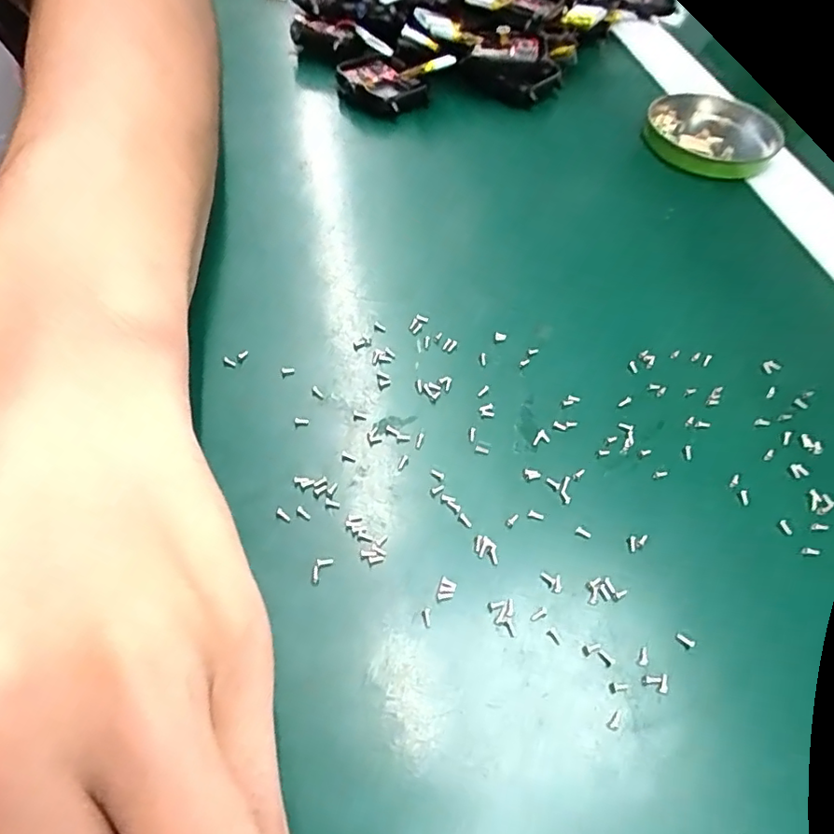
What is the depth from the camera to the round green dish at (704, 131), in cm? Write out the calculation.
Edges: (644, 117), (782, 148)
Real size across the line of sight ≈ 7.3 cm
Size in pixels = sqrt((782 - 644)^2 + (148 - 117)^2) = 141 px
Focal length ≈ 570 px
Distance = focal length * real size / size in pixels = 570 * 7.3 / 141 = 29.5 cm
